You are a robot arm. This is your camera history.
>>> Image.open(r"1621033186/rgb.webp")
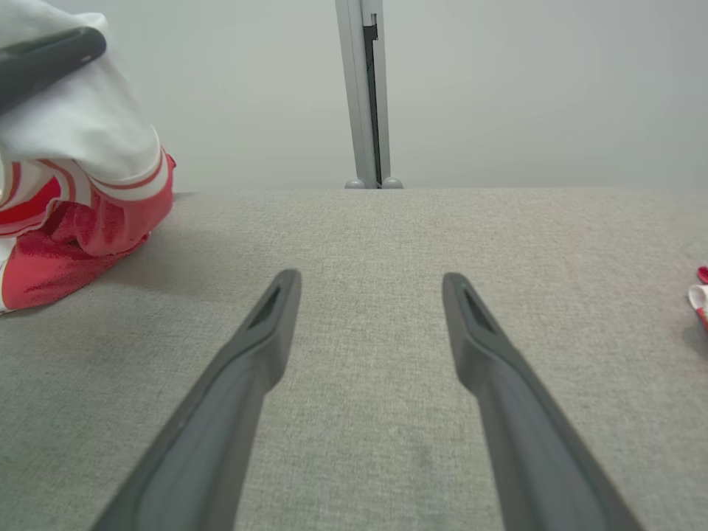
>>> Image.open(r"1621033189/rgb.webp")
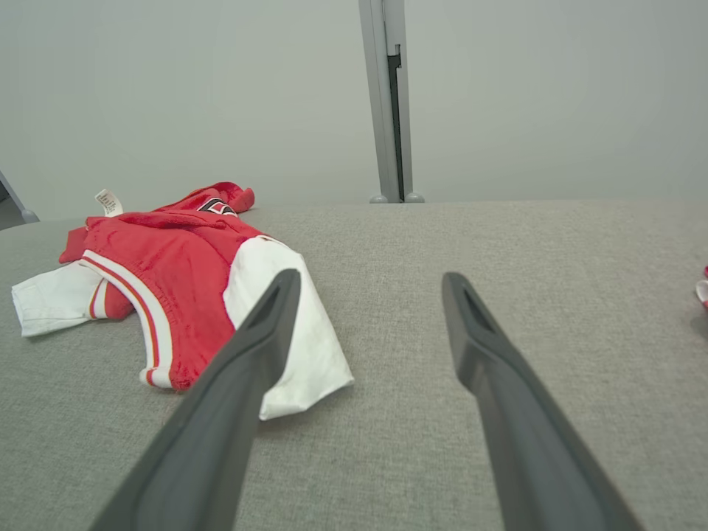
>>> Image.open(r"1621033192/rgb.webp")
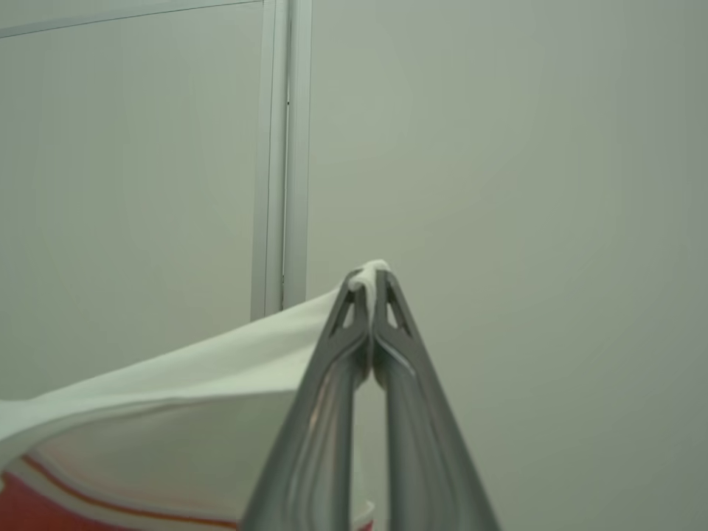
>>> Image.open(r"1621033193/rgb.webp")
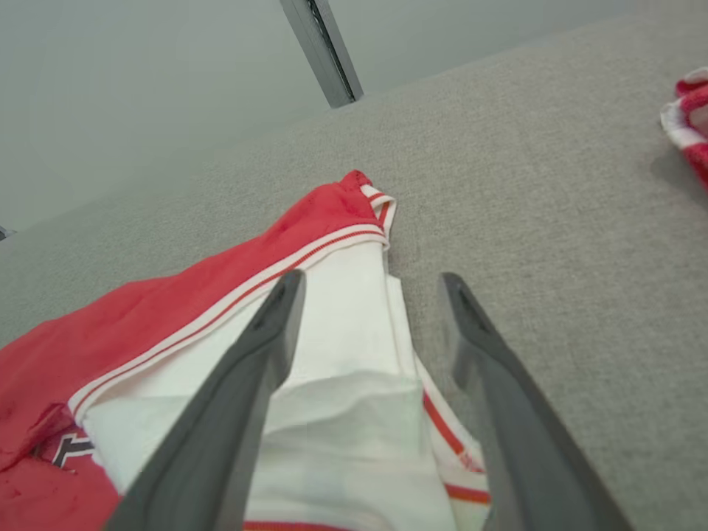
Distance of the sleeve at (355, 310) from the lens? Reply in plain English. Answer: It's about 5.9 inches away.
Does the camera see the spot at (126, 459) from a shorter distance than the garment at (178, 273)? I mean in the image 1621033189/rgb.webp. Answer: yes
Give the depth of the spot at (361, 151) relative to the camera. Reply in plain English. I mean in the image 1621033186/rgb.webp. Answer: 25.3 inches, roughly.
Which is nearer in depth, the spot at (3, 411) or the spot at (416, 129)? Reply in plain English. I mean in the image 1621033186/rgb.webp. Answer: The spot at (3, 411) is nearer.
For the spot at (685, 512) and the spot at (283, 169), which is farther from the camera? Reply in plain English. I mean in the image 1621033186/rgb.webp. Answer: I think the spot at (283, 169).
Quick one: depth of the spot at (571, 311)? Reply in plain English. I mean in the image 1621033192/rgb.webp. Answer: The depth is 16.5 inches.
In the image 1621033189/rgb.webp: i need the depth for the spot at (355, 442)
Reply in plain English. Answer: Around 7.0 inches.
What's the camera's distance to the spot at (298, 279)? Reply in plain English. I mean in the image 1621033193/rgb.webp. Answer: Roughly 3.9 inches from the viewpoint.
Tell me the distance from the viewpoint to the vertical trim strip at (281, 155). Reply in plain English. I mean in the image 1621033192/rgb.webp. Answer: I'd say 20.5 inches.
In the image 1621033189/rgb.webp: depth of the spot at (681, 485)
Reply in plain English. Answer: Roughly 5.5 inches from the viewpoint.
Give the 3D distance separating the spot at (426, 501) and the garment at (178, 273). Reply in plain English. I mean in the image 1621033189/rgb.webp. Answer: Best guess: 9.1 inches.
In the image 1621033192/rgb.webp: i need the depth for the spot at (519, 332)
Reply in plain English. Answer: 16.9 inches from the camera.
